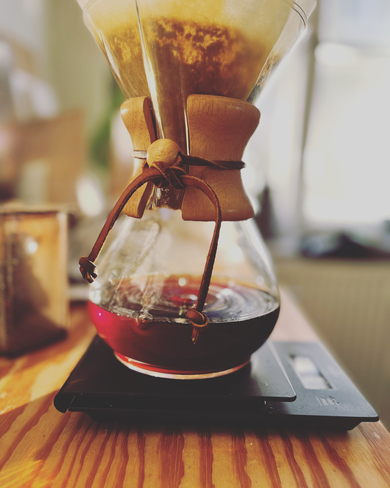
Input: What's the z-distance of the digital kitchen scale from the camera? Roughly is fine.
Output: 28 cm.
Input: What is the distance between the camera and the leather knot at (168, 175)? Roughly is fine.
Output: 27 cm.
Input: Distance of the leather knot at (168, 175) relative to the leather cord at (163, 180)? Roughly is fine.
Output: 1 cm.
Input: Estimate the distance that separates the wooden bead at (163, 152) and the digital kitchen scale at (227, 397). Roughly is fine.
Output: 15 cm.
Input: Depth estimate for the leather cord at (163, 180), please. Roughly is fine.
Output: 28 cm.
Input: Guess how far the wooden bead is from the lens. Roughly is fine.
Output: 27 cm.
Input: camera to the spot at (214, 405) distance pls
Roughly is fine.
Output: 28 cm.
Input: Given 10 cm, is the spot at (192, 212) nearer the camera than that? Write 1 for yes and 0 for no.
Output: 0
